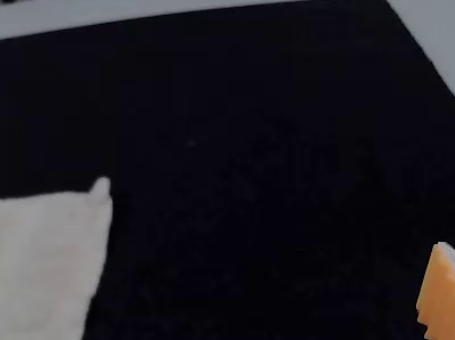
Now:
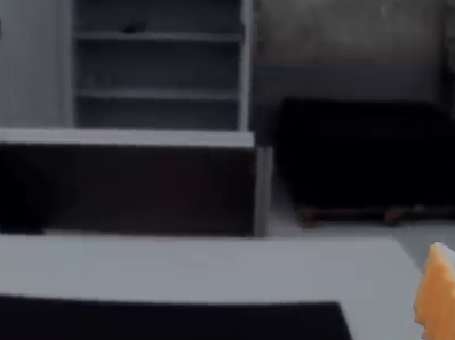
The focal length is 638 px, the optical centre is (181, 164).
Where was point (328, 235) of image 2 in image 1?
hidden
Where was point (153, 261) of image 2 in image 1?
out of view
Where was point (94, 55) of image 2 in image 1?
out of view
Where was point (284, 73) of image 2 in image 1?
out of view
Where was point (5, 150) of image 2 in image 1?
out of view
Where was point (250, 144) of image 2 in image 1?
out of view
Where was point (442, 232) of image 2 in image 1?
out of view
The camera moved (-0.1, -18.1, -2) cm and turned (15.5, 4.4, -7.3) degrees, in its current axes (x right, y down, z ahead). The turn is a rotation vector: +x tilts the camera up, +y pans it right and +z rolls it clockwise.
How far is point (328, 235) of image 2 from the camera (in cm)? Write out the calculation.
Match in image 1: hidden, so can't triangulate
Depth by eye ~ 292.8 cm
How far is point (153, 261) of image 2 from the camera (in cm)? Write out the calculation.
Match in image 1: out of view, so can't triangulate
Depth by eye ~ 106.3 cm
